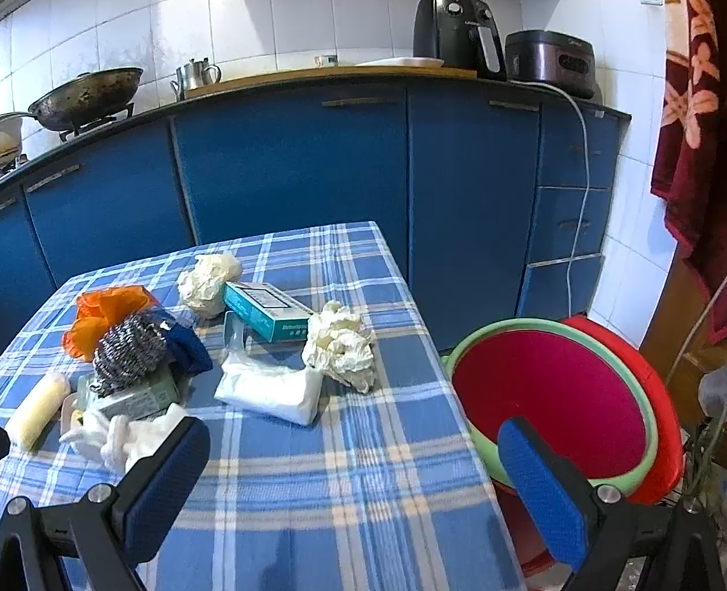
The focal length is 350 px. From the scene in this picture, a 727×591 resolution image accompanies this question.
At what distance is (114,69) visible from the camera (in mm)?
538

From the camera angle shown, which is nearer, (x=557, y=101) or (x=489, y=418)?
(x=489, y=418)

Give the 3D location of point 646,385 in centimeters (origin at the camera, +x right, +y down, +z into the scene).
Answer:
(32.1, 9.3, 28.9)

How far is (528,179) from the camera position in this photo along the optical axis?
806 millimetres

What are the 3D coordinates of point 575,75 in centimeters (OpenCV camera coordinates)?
(60.6, -64.0, 71.9)

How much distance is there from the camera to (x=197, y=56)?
0.82 meters

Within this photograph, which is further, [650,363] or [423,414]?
[650,363]

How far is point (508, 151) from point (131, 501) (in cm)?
89.9

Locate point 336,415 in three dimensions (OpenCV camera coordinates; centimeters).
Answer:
(-1.7, 7.8, 21.8)

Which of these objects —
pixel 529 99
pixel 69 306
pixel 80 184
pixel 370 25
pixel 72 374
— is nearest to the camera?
pixel 72 374

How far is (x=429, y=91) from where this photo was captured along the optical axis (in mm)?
635

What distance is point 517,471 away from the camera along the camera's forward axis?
0.09 metres

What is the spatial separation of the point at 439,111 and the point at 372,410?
66.4 cm

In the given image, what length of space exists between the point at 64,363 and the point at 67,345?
0.185 feet

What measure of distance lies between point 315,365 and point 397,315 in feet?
0.36

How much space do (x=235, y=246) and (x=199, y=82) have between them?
69.1 centimetres

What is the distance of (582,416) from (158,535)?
0.46 metres

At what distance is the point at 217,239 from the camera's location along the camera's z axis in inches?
26.10

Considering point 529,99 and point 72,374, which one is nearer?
point 72,374

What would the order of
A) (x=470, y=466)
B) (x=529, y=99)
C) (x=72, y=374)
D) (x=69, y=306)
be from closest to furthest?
(x=470, y=466) < (x=72, y=374) < (x=69, y=306) < (x=529, y=99)

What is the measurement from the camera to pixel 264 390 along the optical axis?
0.21 metres

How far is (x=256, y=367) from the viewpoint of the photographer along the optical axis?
0.22 m

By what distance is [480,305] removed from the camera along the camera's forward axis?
97.4cm
